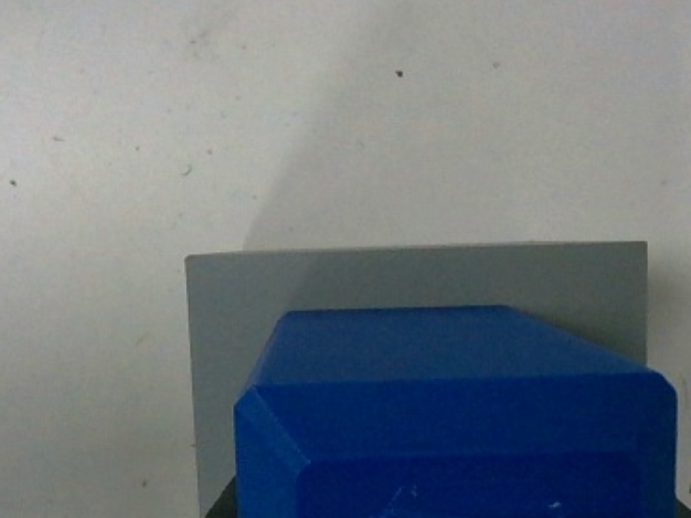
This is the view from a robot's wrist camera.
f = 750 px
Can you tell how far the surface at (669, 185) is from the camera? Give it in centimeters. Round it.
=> Roughly 23 cm
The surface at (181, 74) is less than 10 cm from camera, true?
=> No
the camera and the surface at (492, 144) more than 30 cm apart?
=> No
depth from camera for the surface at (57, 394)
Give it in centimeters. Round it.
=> Roughly 22 cm
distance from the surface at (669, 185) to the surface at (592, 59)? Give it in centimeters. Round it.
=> Roughly 4 cm
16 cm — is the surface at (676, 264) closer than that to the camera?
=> No
